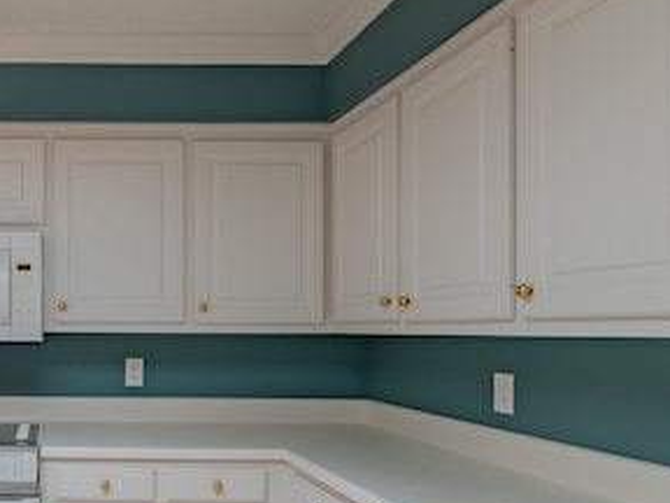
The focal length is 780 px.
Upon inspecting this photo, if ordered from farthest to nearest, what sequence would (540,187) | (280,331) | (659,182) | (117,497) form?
(280,331)
(117,497)
(540,187)
(659,182)

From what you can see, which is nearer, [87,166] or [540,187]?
[540,187]

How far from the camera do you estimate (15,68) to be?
2992 millimetres

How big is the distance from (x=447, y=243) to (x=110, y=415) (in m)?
1.67

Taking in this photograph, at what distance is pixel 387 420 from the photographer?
3088 millimetres

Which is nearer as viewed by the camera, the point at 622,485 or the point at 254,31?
the point at 622,485

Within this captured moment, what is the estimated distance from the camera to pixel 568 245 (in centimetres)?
164

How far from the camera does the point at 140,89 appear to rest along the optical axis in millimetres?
3094

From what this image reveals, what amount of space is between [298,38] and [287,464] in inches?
65.2

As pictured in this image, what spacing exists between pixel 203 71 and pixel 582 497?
6.92ft

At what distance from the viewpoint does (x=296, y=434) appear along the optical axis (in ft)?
9.51

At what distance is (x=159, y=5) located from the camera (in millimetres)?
2737

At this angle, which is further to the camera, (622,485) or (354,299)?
(354,299)

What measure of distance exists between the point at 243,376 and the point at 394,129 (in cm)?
129

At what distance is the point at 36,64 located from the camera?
300cm

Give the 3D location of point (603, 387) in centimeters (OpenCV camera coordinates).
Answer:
(61, 32, 198)

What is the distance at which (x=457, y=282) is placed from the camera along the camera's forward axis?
2.06 metres

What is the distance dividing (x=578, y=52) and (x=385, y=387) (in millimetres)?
1804

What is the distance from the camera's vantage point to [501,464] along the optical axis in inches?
89.9

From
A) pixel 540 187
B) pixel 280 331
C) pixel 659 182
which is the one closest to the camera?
pixel 659 182

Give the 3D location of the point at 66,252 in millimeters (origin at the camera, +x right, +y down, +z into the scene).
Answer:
(-1023, 2, 2836)

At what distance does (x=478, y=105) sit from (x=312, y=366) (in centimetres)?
160

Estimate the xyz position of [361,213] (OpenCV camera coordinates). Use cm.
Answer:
(8, -13, 274)
